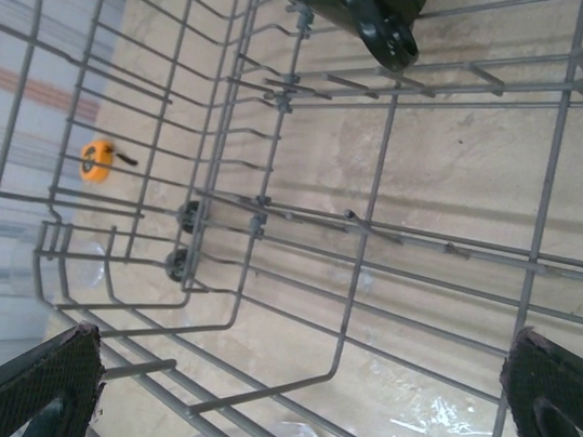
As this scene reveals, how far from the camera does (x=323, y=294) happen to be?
14.06 inches

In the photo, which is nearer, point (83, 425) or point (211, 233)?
point (83, 425)

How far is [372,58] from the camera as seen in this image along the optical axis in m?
0.364

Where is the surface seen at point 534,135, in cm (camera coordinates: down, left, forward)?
(-5.4, -15.9, 27.3)

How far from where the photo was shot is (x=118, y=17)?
74.7cm

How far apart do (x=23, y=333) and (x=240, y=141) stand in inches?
21.73

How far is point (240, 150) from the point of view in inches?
17.87

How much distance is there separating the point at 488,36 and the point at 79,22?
67.5cm

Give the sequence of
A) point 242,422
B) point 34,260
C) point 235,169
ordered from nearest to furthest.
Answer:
point 242,422 < point 34,260 < point 235,169

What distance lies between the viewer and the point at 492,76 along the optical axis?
289 millimetres

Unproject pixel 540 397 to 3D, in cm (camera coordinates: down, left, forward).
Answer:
(3.5, -4.8, 8.2)

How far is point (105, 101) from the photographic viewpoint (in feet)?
2.243

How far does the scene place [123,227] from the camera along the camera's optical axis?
0.579 meters

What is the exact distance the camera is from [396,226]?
31.4 centimetres

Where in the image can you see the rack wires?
(367, 233)

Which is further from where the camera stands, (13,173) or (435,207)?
(13,173)

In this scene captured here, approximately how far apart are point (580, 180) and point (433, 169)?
0.094m

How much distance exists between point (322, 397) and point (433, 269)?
0.447 feet
